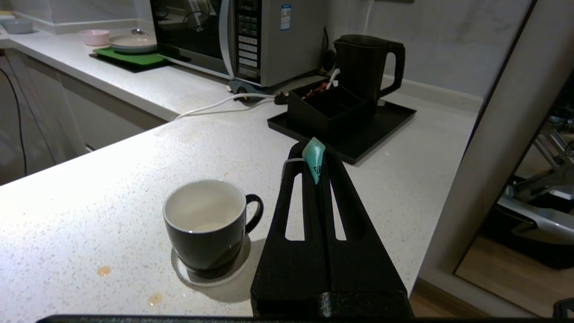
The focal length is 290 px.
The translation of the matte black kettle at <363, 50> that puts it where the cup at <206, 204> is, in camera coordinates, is 280 millimetres to the left, 322 millimetres down and 334 millimetres back.
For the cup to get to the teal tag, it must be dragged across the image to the right.
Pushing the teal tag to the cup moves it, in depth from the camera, farther
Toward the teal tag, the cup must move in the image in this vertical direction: up.
